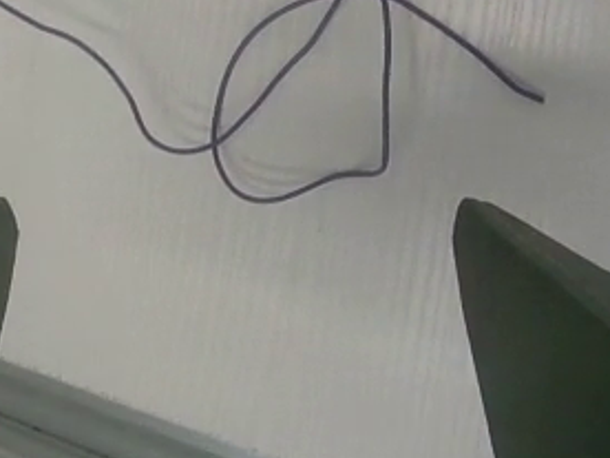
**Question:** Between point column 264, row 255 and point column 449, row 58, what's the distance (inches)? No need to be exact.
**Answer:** It comes to 4 in.

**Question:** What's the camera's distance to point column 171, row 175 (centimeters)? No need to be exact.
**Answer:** The depth is 31 cm.

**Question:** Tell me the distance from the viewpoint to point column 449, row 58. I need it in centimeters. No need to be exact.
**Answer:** Estimated at 26 cm.

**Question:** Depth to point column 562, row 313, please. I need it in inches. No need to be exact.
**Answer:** Point column 562, row 313 sits about 4 in away.

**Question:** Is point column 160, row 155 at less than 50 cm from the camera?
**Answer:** yes

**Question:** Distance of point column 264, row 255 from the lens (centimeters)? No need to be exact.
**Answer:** Somewhere near 30 cm.

